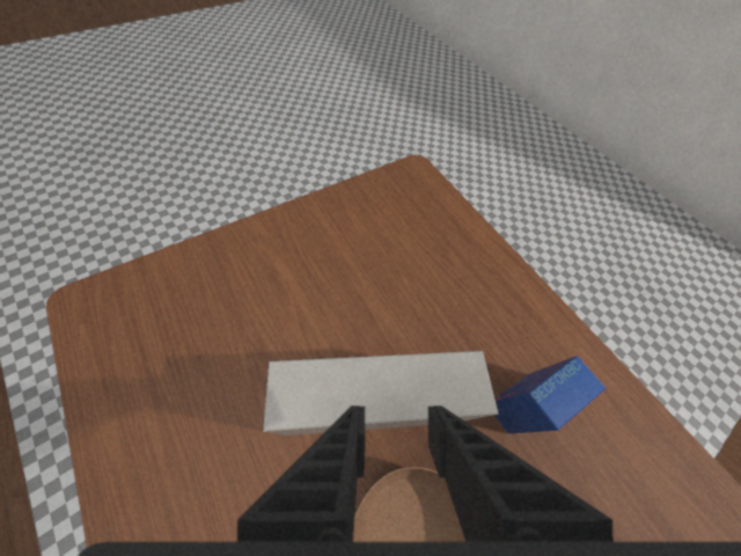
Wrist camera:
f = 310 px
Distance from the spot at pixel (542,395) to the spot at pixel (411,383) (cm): 9.6 centimetres
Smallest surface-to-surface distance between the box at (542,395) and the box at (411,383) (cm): 3.3 centimetres
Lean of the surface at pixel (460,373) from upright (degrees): 90°
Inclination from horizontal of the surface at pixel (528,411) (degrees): 90°
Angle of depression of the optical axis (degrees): 61°
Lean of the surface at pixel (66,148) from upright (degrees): 90°
